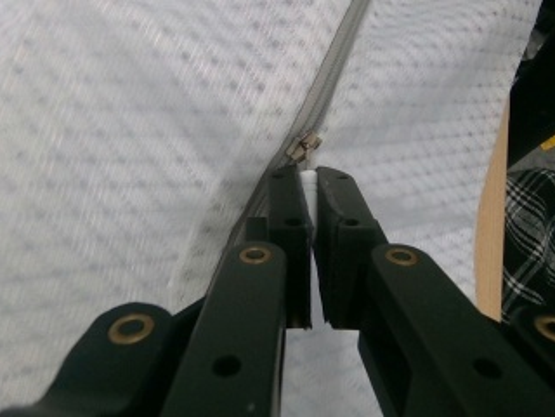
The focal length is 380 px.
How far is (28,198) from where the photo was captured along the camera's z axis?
0.113 m

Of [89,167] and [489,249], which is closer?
[89,167]

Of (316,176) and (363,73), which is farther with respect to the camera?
(363,73)

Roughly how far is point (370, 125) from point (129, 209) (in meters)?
0.099

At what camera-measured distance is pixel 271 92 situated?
149 millimetres

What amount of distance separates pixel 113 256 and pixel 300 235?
0.063 metres

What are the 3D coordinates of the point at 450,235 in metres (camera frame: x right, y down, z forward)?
(0.072, 0.011, 0.157)

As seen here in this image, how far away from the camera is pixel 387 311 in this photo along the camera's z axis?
66 mm

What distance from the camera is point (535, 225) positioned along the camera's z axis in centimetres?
25.7

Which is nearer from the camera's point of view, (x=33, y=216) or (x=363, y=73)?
(x=33, y=216)

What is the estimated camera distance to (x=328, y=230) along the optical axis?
0.091 m

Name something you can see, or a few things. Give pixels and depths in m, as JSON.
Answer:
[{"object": "metal slider", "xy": [304, 146], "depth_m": 0.142}]

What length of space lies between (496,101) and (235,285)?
0.171 metres

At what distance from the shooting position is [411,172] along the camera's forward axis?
0.523 ft

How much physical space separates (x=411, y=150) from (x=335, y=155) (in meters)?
0.037

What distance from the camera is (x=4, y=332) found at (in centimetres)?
10.0

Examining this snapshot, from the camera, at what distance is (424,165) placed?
0.162 m

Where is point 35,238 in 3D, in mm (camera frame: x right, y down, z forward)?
(-71, 9, 110)
